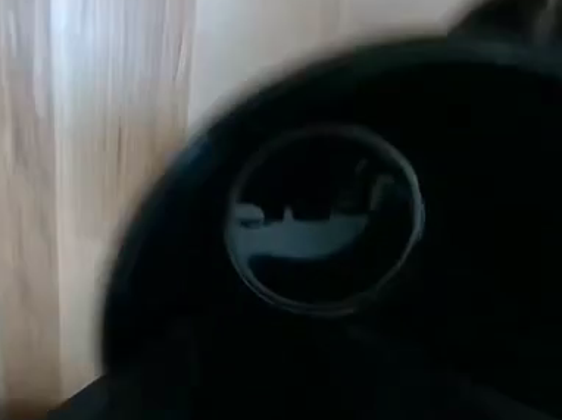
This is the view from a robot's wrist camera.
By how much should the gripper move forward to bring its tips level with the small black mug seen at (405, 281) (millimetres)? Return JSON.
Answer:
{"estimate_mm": 47}
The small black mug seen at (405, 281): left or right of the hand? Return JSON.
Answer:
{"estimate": "right"}
